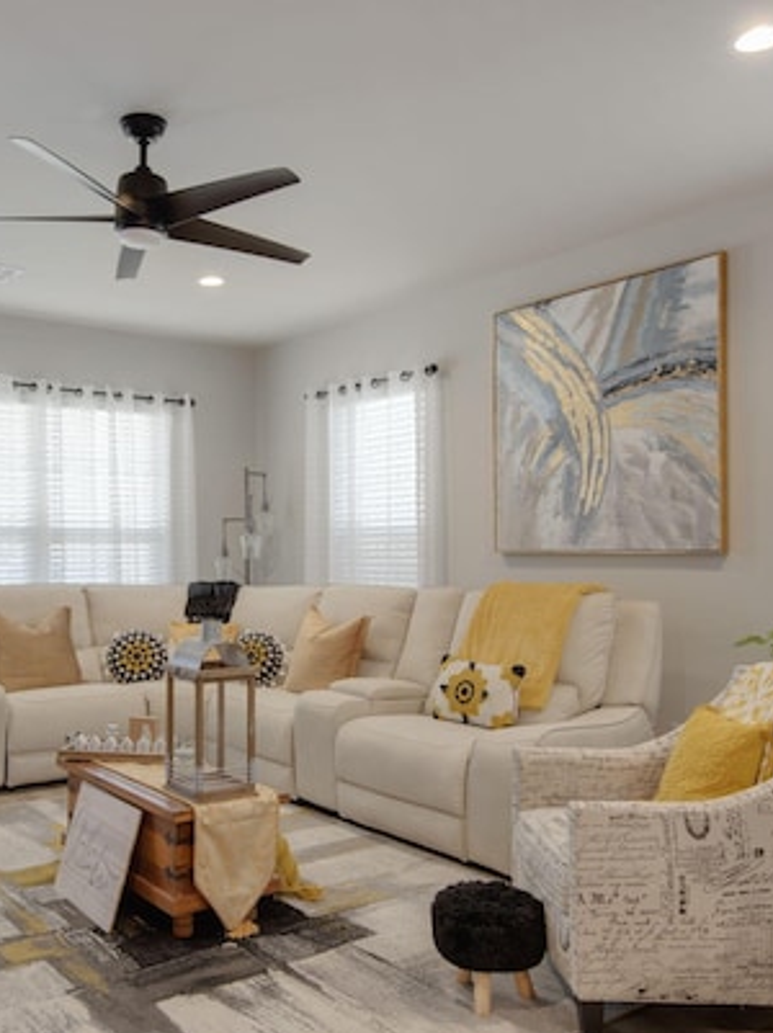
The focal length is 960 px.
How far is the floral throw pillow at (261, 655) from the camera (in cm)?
505.9
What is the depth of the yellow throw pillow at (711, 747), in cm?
240.2
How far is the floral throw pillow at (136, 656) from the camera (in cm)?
527.3
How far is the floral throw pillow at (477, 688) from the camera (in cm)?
391.0
